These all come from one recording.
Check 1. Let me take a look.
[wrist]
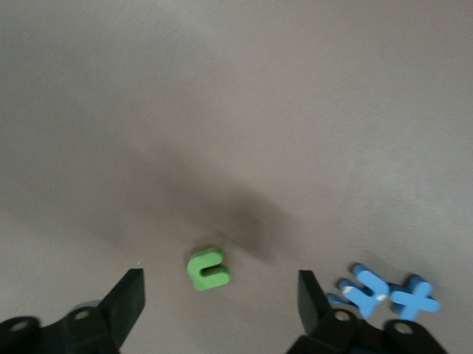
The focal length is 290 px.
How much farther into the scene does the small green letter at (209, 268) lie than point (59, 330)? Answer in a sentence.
It's 3.2 in farther away.
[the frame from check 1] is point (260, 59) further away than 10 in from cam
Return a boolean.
false
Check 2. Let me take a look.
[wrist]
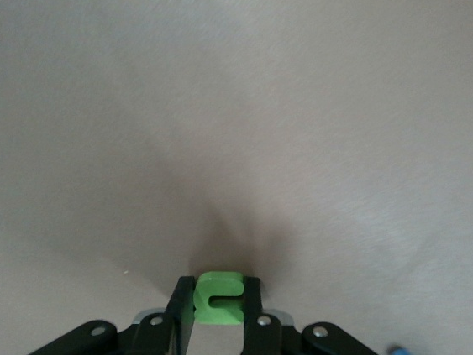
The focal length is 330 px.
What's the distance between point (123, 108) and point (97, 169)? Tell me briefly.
About 1.3 in apart.
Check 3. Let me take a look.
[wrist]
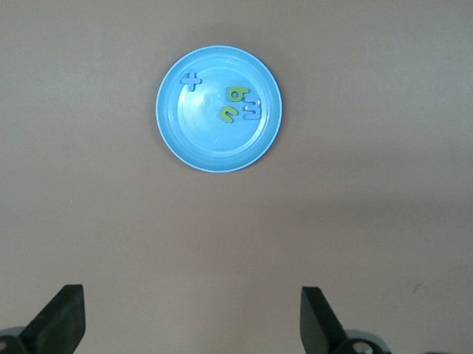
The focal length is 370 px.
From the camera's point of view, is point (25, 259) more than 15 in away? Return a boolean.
true
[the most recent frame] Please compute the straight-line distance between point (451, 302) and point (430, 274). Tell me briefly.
roughly 2.5 in
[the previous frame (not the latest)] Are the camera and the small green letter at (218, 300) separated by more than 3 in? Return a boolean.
true
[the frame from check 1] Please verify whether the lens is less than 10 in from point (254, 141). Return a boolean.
true
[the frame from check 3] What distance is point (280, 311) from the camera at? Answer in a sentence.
That's 26.1 in.
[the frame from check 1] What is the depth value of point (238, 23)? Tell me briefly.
Around 6.0 in.
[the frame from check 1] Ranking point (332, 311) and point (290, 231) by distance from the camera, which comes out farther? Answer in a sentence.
Point (290, 231) is further away.
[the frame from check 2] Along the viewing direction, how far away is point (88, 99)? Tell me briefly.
Around 5.9 in.
